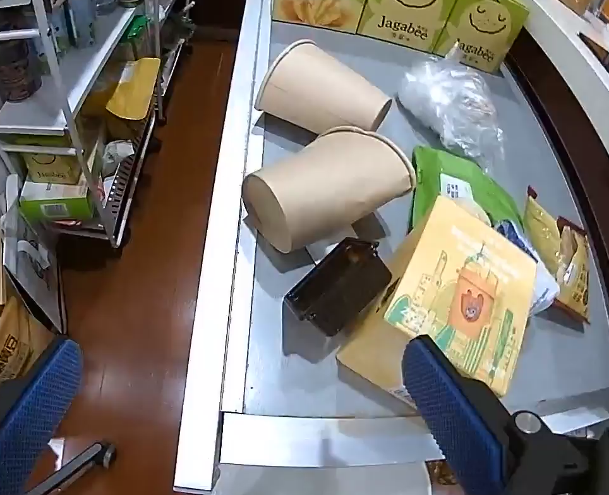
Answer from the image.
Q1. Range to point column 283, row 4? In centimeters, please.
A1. I'd say 37.5 cm.

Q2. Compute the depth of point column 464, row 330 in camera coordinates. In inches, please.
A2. Somewhere near 6.6 in.

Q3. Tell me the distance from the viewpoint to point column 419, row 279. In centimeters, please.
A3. Roughly 17.5 cm.

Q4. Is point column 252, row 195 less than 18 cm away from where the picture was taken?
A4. Nope

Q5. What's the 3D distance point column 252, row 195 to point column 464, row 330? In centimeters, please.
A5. About 14.3 cm.

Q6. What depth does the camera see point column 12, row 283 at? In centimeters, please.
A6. 54.4 cm or so.

